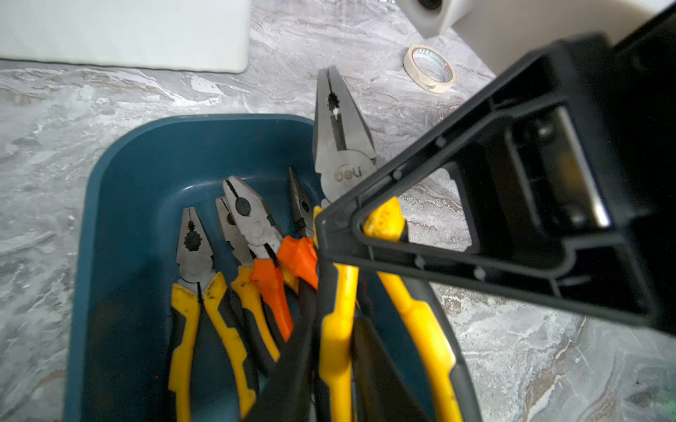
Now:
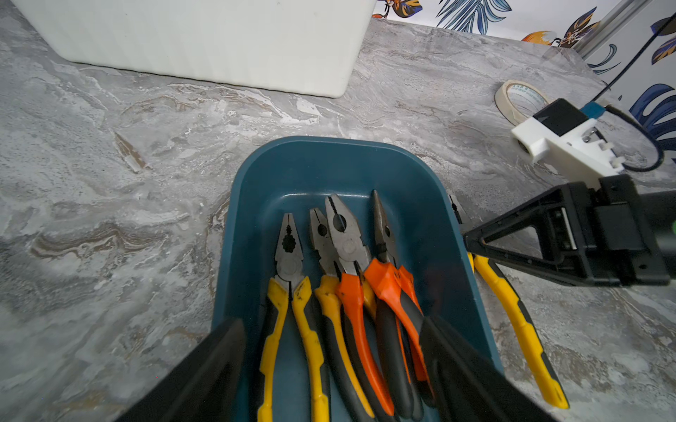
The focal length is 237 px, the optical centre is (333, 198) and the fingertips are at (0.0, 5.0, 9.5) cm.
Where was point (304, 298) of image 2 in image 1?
[217, 296]
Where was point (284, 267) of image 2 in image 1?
[189, 268]
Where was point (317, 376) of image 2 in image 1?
[239, 370]
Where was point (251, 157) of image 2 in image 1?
[115, 145]
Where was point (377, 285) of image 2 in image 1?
[290, 263]
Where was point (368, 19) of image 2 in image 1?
out of view
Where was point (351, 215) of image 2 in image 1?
[255, 196]
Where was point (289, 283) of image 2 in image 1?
[197, 285]
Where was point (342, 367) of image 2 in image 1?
[267, 355]
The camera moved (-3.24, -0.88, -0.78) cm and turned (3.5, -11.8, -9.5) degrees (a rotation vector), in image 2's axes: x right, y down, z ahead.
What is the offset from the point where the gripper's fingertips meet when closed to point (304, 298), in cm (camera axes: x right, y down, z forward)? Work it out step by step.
In image 1: (217, 296)
Lens distortion: small
Without the rotation = (217, 296) rotated by (-3.5, 11.8, 9.5) degrees = (256, 289)
Shift in x = 256 − 304 = -48 px
Pixels from centre = 256 − 333 = -77 px
Depth = (focal length × move right − pixels from centre × move ahead) ÷ shift = (237 × (-3.24) − (-77) × (-0.78)) ÷ (-48) = (-767.88 − 60.06) ÷ (-48) = -827.94 ÷ (-48) = 17.2 cm
Right of the camera ≈ -2.1 cm
Down from the camera ≈ 6.8 cm
Offset = (right, down, depth) − fingertips = (-2.1, 6.8, 17.2) − (0.0, 5.0, 9.5) = (-2.1, 1.8, 7.7) cm
If I closed now, would that point be between the fingertips? no
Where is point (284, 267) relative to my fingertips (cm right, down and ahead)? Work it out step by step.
In image 1: (189, 268)
Lens distortion: small
Without the rotation = (189, 268) rotated by (-3.5, 11.8, 9.5) degrees = (238, 257)
Shift in x = 238 − 284 = -46 px
Pixels from centre = 238 − 333 = -95 px
Depth = (focal length × move right − pixels from centre × move ahead) ÷ shift = (237 × (-3.24) − (-95) × (-0.78)) ÷ (-46) = (-767.88 − 74.1) ÷ (-46) = -841.98 ÷ (-46) = 18.3 cm
Right of the camera ≈ -3.7 cm
Down from the camera ≈ 5.0 cm
Offset = (right, down, depth) − fingertips = (-3.7, 5.0, 18.3) − (0.0, 5.0, 9.5) = (-3.7, 0.0, 8.8) cm
If I closed now, would that point be between the fingertips? no
